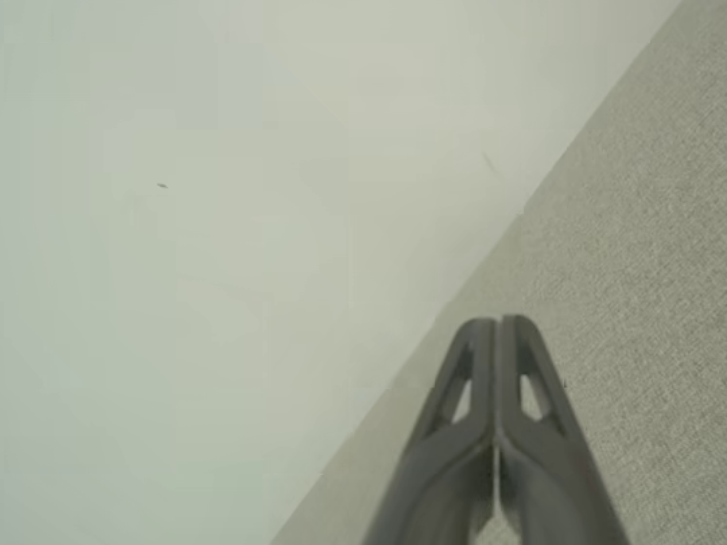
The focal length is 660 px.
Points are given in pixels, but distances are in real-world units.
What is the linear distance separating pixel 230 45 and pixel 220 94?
4.7 centimetres

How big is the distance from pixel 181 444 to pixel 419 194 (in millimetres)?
460

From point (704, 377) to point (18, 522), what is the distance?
102.3 cm

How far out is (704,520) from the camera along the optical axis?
19.8 cm

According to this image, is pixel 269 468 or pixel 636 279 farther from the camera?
pixel 269 468

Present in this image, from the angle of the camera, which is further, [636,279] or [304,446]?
[304,446]

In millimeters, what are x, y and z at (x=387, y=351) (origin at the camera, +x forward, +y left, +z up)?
(756, -29, -90)

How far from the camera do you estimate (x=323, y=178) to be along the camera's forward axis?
653 mm

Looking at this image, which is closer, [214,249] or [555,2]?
[555,2]

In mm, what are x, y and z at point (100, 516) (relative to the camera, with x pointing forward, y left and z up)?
(982, 343, -327)

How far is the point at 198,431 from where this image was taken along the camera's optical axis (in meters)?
0.86

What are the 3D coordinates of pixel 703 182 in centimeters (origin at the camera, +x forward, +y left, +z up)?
(28.2, -15.6, 4.2)

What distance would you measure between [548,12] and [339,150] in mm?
225

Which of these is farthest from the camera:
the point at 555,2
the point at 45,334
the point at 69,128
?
the point at 45,334

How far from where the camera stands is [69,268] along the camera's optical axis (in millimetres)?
757

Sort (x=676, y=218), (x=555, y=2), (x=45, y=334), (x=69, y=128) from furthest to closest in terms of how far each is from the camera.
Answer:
(x=45, y=334) > (x=69, y=128) > (x=555, y=2) > (x=676, y=218)

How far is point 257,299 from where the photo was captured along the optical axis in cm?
74.2

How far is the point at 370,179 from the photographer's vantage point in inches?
25.44

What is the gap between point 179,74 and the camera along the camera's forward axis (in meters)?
0.62

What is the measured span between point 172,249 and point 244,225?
0.08 meters

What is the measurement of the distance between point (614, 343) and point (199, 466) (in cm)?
72.1

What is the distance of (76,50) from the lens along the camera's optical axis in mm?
626

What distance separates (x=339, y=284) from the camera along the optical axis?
716 millimetres
